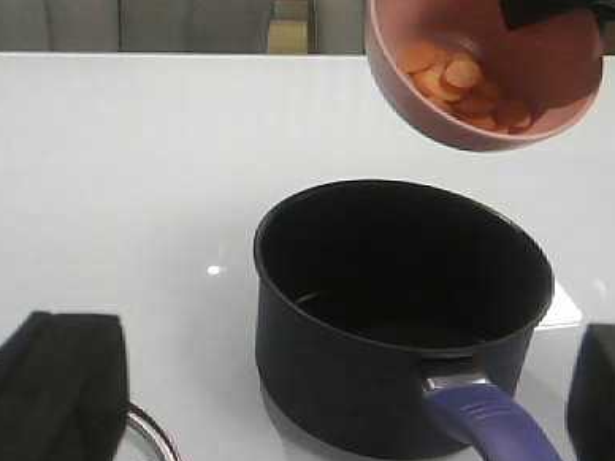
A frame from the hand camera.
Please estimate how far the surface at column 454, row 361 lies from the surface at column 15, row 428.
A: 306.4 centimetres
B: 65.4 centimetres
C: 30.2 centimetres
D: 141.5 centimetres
C
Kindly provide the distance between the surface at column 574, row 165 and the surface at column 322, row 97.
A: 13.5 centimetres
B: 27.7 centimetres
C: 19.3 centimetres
B
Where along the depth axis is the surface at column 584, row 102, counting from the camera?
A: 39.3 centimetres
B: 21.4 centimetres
A
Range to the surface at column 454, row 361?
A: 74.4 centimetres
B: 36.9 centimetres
B
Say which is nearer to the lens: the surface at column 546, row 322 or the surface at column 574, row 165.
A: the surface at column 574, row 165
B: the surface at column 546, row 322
B
